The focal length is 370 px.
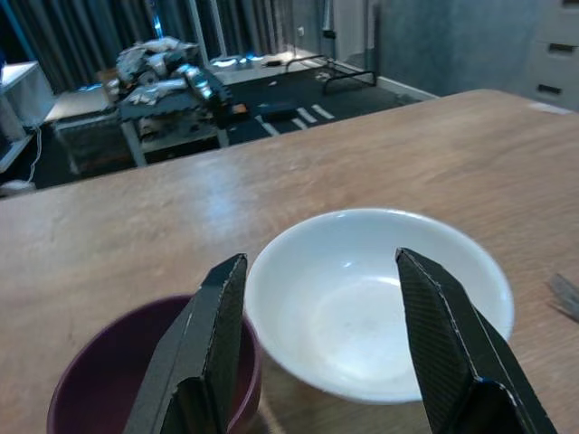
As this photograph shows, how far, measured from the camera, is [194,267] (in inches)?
12.54

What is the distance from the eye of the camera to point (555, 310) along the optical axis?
0.785 ft

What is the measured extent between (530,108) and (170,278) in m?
0.563

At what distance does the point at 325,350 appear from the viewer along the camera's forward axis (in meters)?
0.221

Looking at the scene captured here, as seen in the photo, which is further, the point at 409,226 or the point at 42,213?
the point at 42,213

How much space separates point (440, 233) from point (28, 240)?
1.342 ft

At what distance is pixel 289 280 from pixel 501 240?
7.32 inches

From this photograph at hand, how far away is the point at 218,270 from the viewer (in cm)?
9.5

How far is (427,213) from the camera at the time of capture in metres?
0.348

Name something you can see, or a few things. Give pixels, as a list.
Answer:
- maroon cup (101, 384)

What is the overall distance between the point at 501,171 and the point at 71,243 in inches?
18.28

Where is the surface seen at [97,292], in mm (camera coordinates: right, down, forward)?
(-164, 66, 306)

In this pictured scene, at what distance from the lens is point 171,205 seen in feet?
1.368

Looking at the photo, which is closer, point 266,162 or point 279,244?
point 279,244

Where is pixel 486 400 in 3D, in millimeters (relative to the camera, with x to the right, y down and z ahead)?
(35, 34, 66)

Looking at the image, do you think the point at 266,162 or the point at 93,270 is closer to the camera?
the point at 93,270

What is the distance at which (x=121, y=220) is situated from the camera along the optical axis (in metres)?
0.402

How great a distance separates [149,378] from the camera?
2.71 inches
